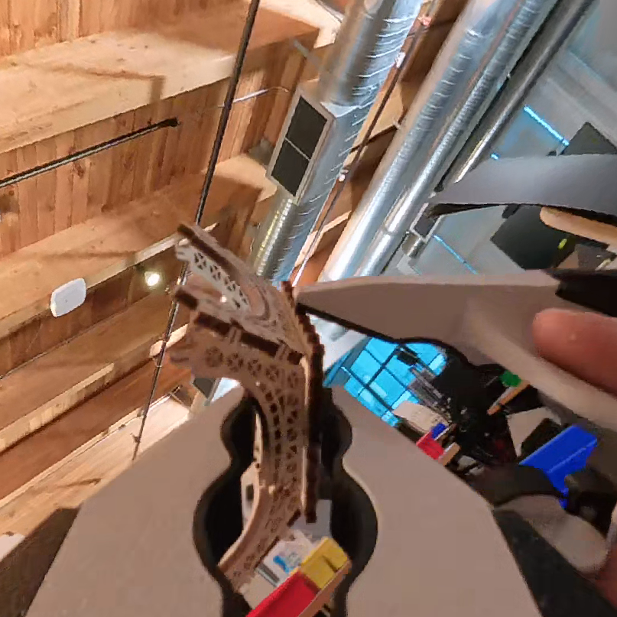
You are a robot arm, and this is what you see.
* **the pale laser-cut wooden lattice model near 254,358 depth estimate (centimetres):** 12.0
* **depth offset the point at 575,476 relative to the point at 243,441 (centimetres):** 7.8
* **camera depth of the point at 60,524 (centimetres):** 8.6
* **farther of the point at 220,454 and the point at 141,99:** point at 141,99
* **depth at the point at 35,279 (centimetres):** 393.1
